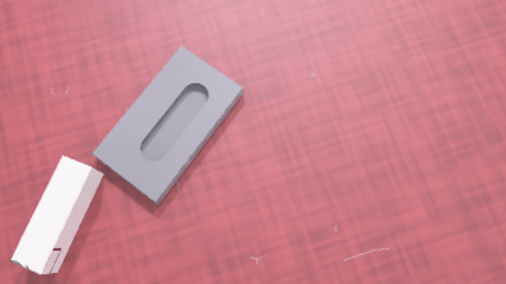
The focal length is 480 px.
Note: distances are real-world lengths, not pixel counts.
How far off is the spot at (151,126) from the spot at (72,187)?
about 1.9 inches
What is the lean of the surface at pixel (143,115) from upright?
about 90°
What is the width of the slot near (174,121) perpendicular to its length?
about 0.6 inches
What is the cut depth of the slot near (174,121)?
about 0.2 inches
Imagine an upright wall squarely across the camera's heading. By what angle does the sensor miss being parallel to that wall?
about 77°
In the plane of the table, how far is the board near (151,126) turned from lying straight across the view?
about 54°
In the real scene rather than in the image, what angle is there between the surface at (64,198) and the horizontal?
about 1°
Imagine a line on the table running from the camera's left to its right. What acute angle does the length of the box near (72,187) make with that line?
about 69°
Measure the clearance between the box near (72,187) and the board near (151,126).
about 0.2 inches
